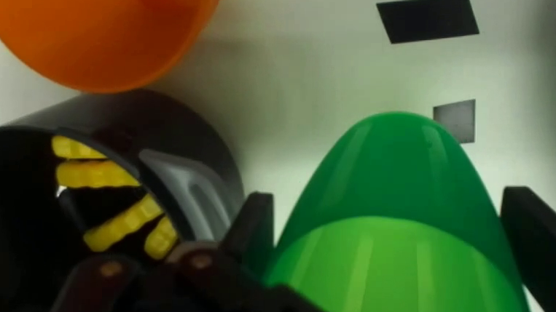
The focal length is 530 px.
[INFO] sensor-to-spot at (498,144) distance: 24 cm
[INFO] camera-to-spot at (461,65) distance: 23 cm
[INFO] the spot at (461,65)–the pot at (160,124) distance: 13 cm
[INFO] the pot at (160,124) distance from viewpoint: 22 cm
[INFO] viewer distance to the spot at (507,228): 16 cm
